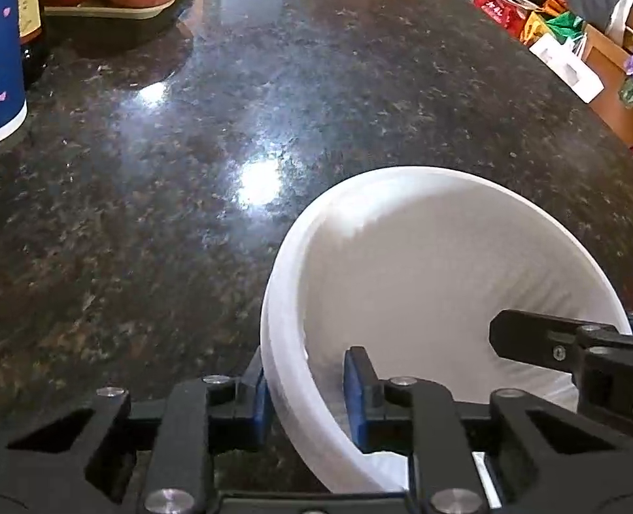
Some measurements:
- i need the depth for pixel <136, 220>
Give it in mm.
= 244
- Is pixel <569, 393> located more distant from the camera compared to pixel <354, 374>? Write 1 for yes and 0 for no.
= 1
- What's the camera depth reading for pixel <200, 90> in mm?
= 329
